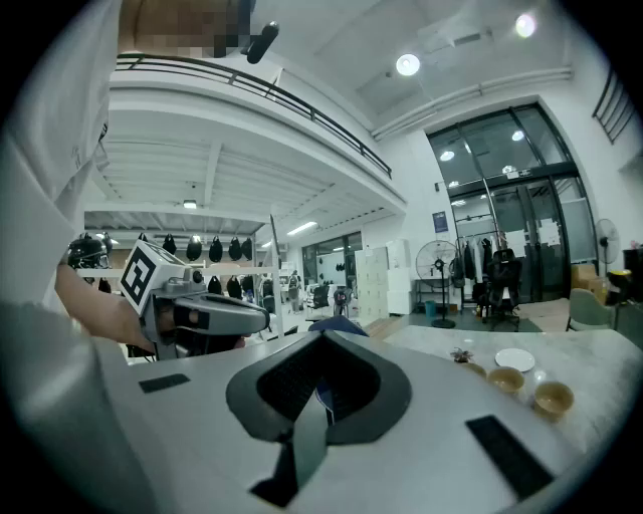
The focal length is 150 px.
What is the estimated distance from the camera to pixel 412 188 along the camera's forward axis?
10.486 feet

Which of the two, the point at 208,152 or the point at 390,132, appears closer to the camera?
the point at 208,152

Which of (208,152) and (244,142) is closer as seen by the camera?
(244,142)

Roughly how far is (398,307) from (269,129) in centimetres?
367.2

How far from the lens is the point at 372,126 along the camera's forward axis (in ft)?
10.832

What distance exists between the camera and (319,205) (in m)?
2.821

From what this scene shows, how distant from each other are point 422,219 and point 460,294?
1828 mm

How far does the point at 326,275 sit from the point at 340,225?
6.592 ft

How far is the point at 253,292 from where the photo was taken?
5.207 ft

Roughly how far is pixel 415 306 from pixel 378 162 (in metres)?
3.530

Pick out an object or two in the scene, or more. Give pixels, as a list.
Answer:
- lamp (407, 63)

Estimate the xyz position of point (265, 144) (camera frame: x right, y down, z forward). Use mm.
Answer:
(-571, -1129, 1260)

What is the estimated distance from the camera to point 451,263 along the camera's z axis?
8.423 feet

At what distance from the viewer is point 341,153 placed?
180.2cm

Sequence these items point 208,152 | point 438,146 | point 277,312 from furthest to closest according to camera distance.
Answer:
point 438,146 → point 208,152 → point 277,312

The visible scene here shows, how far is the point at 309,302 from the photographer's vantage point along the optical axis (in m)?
4.188

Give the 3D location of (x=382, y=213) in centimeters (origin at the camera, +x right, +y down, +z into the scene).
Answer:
(155.5, -114.9, 376.4)

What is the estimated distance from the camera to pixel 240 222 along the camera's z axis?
123.3 centimetres
